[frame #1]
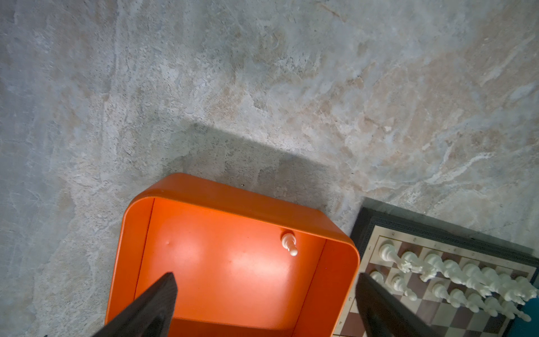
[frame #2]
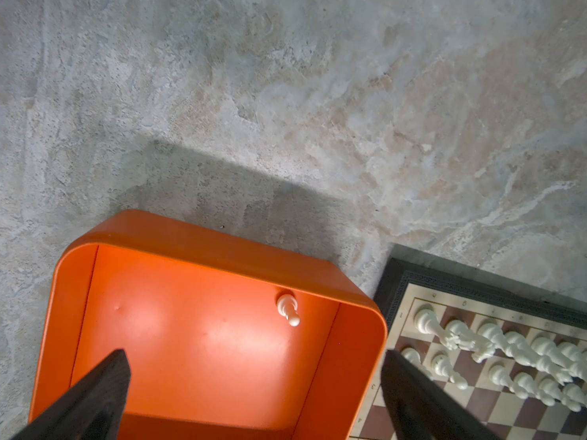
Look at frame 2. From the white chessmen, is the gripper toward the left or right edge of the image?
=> Left
